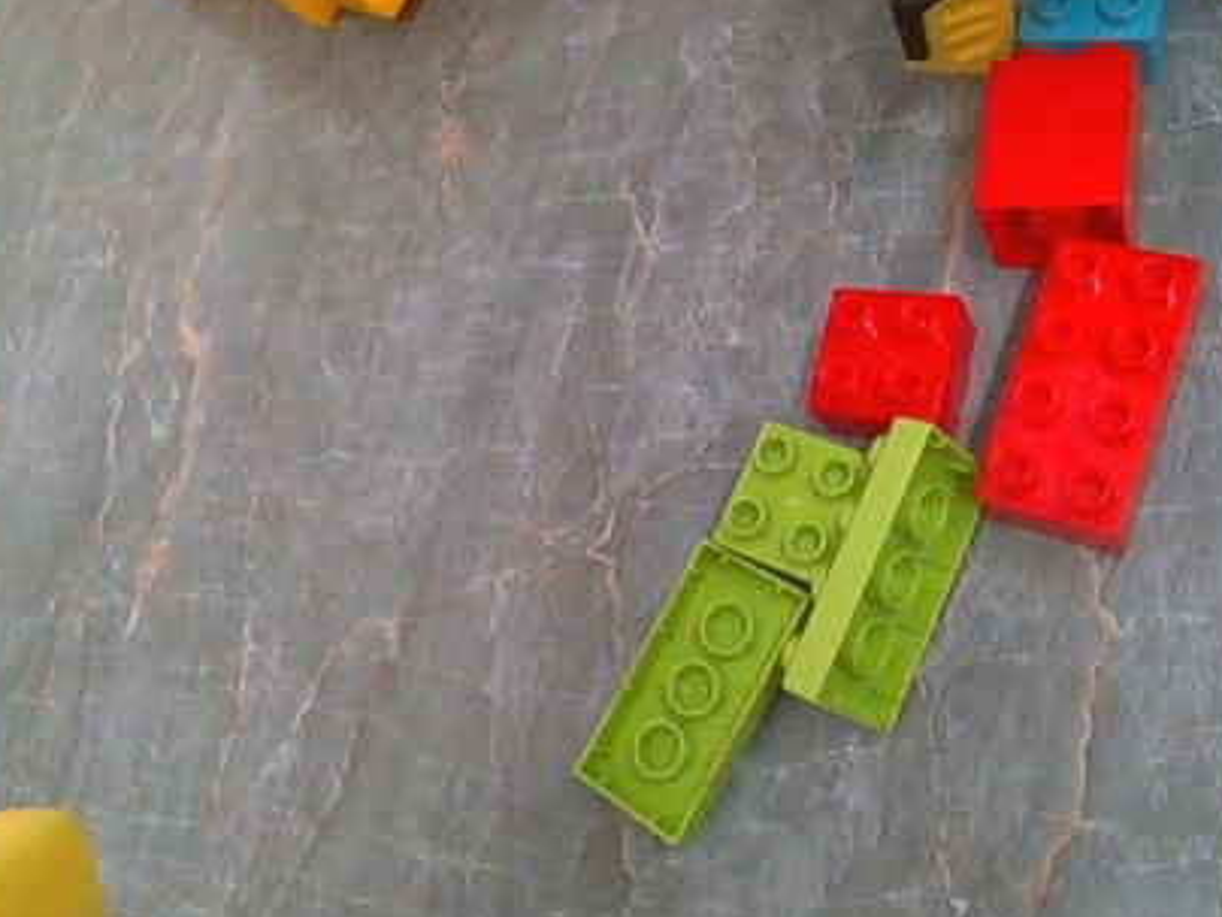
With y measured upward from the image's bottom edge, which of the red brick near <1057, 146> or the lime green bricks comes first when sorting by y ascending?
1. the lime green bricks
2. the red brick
1
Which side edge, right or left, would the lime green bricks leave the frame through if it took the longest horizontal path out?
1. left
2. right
1
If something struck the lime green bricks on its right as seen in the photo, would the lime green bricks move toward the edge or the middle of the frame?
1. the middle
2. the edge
1
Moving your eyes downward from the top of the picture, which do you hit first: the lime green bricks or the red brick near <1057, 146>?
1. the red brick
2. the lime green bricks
1
